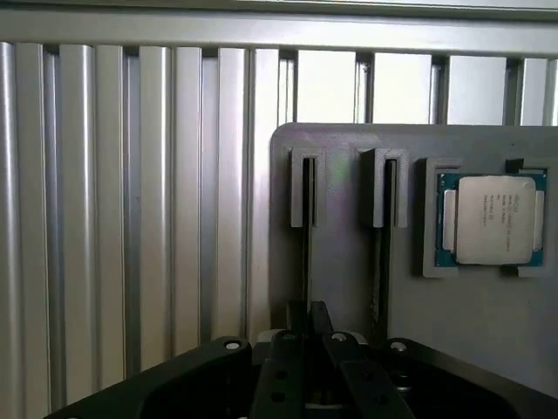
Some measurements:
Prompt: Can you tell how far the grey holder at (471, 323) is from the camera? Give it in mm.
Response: About 177 mm.

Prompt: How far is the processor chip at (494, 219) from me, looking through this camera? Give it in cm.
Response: About 16.1 cm.

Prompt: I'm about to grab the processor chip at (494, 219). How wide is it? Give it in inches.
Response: About 1.5 in.

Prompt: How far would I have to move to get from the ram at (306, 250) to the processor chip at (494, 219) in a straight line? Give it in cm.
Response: About 9.0 cm.

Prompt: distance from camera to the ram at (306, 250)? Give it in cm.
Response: About 16.8 cm.

